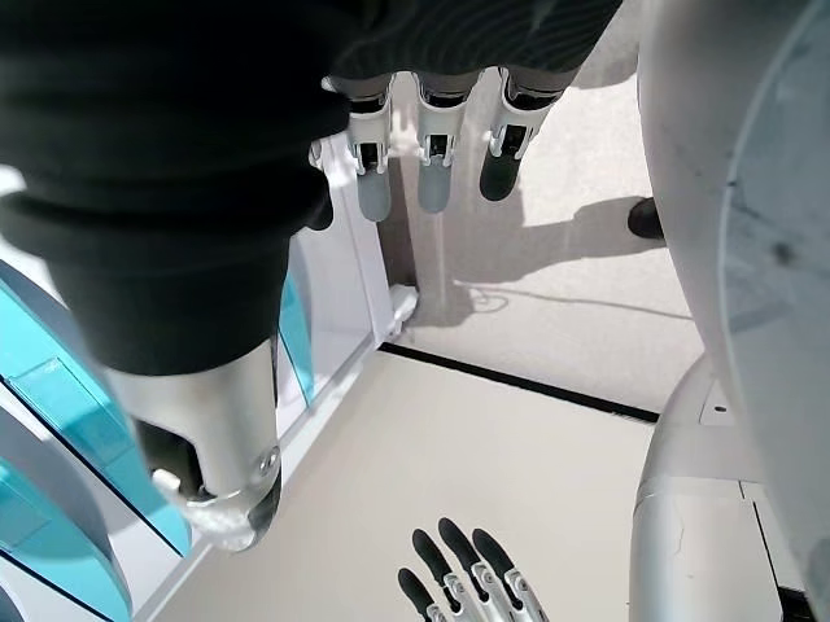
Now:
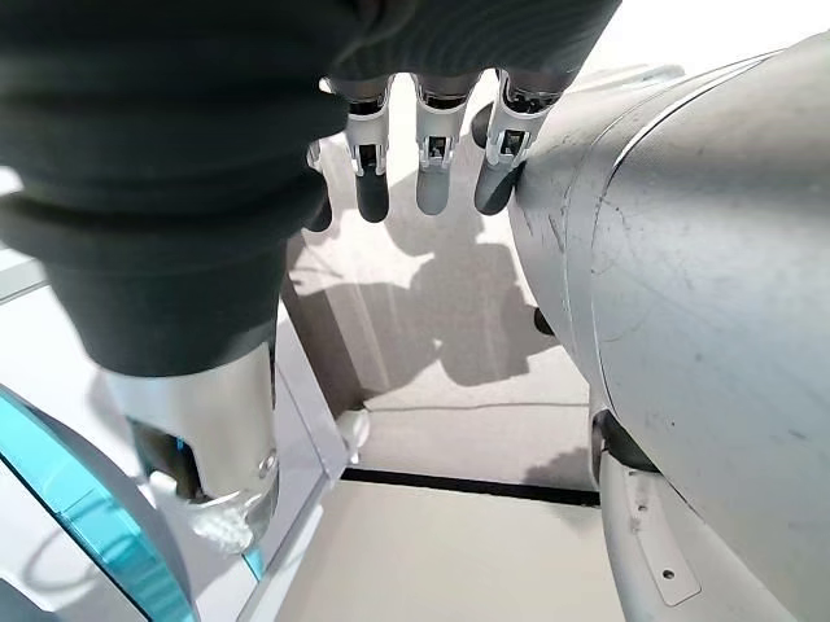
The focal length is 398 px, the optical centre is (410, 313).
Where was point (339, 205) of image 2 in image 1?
hidden
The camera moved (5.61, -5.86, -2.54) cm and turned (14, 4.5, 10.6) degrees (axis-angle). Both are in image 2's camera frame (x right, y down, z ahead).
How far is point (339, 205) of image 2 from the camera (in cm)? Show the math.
Match in image 1: hidden, so can't triangulate
Estimated depth ≈ 73.7 cm
